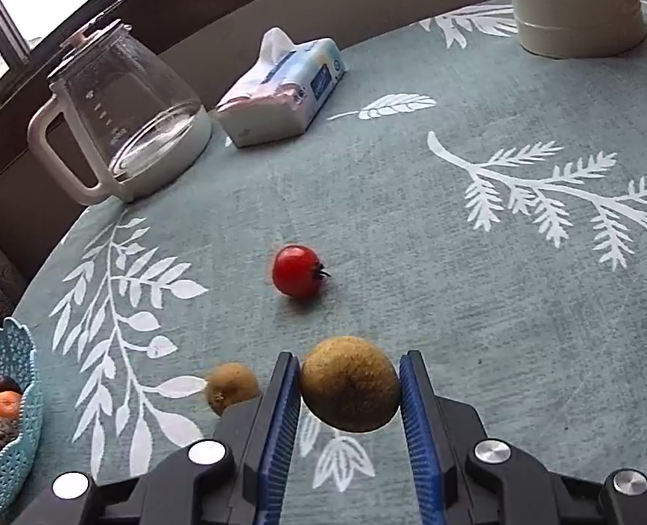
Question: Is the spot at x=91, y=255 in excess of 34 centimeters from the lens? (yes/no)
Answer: Yes

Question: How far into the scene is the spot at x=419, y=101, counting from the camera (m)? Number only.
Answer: 0.351

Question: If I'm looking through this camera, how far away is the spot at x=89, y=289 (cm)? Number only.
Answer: 39.3

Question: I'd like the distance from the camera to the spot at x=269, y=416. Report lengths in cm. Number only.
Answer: 9.1

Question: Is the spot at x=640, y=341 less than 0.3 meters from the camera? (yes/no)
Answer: Yes

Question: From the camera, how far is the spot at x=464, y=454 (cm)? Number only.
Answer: 7.9

